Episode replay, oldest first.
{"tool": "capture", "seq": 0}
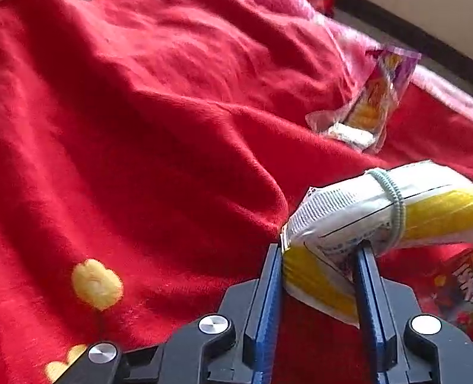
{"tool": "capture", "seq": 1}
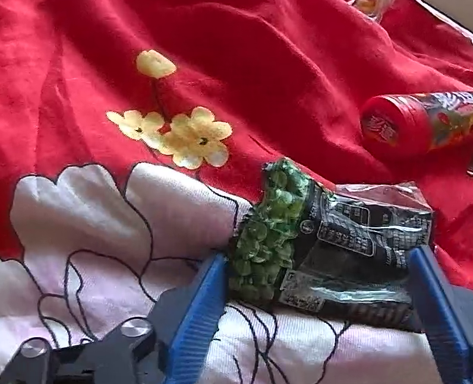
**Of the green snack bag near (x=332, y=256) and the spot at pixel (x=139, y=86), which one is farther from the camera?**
the spot at pixel (x=139, y=86)

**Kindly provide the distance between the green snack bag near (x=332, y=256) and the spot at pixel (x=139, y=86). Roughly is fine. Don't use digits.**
ten centimetres

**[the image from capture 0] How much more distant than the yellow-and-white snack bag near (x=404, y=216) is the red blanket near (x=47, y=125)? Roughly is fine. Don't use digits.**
five centimetres

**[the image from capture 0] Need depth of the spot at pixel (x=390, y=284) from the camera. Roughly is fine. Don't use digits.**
nine centimetres

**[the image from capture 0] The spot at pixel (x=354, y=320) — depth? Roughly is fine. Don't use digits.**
eleven centimetres

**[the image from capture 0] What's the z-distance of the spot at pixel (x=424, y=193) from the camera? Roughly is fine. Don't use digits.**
eleven centimetres

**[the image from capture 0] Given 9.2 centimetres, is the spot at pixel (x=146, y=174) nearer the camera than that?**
no

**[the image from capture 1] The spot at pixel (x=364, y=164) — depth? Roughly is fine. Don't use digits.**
fifteen centimetres

